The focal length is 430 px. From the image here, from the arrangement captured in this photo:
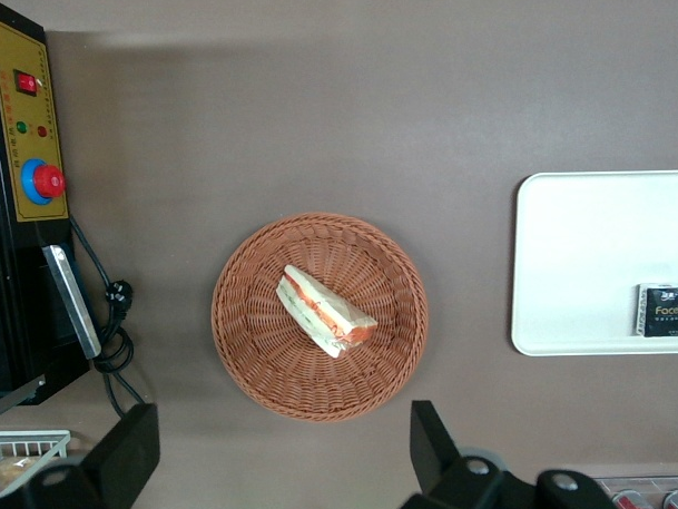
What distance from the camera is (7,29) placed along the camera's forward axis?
0.505 metres

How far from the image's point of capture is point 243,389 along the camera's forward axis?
1.957 feet

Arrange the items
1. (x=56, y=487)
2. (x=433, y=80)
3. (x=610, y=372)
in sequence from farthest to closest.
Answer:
(x=610, y=372), (x=433, y=80), (x=56, y=487)

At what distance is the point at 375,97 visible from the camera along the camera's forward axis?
23.39 inches

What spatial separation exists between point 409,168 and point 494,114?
13.7 centimetres

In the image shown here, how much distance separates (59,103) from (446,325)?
0.636 meters

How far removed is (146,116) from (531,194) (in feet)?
1.805

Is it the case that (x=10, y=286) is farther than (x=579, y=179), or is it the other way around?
(x=579, y=179)

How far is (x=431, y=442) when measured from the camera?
117 millimetres

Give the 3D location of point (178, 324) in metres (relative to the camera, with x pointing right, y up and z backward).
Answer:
(-0.241, -0.105, -0.645)

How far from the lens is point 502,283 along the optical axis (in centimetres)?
62.5

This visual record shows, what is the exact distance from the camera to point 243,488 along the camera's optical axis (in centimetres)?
68.1

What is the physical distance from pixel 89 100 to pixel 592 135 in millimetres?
700

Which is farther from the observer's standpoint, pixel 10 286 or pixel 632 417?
pixel 632 417

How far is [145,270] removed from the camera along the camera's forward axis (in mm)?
635

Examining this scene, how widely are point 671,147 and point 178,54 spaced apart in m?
0.689

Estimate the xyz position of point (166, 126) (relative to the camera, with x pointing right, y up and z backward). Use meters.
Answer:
(-0.242, 0.179, -0.607)

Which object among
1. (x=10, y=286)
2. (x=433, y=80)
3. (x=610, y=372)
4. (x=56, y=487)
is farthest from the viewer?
(x=610, y=372)

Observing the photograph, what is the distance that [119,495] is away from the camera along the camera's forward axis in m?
0.115

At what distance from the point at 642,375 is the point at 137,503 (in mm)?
815

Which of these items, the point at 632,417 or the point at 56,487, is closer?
the point at 56,487

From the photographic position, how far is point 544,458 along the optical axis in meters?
0.660

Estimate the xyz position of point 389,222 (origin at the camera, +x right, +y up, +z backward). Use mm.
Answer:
(71, 46, -617)
